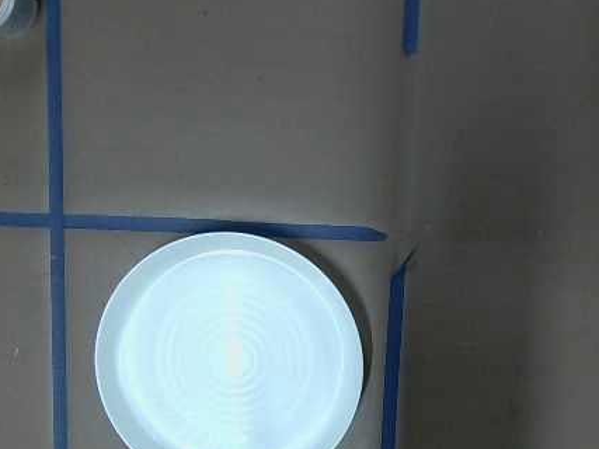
From the viewpoint of this photo, point (518, 312) is 0.431 m away.
The camera is separated from point (480, 213) by 0.430 m.
From where the picture was taken, point (86, 438) is about 0.480 m away.
Point (408, 272) has a depth from the camera of 0.439 m.
